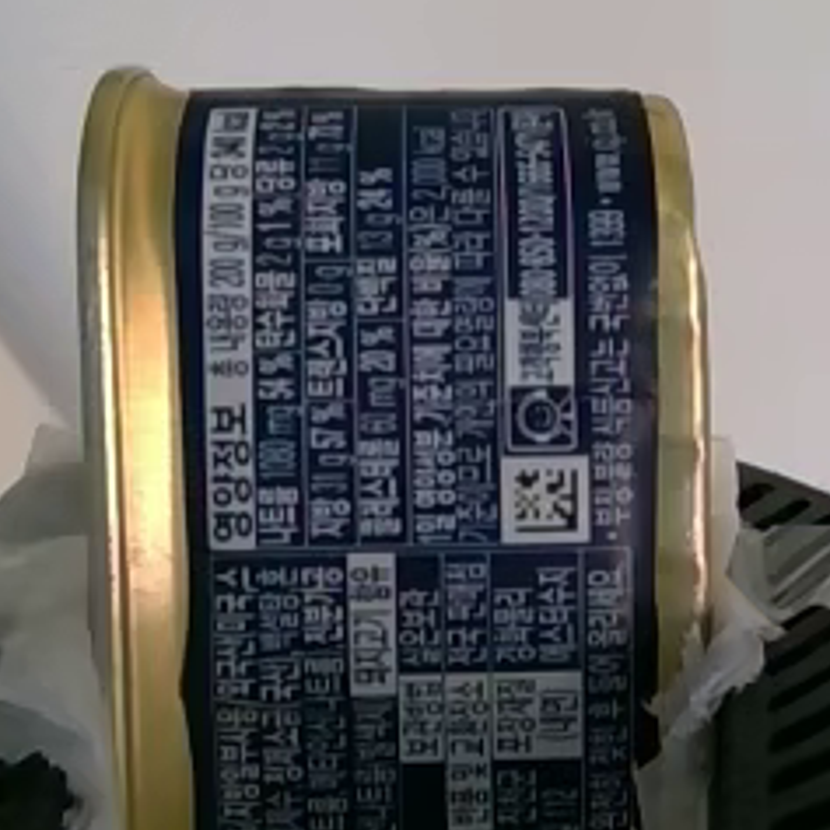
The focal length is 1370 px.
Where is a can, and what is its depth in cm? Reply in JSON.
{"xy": [400, 323], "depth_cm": 10.0}
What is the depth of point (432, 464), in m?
0.099
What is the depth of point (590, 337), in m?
0.100
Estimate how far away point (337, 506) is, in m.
0.099
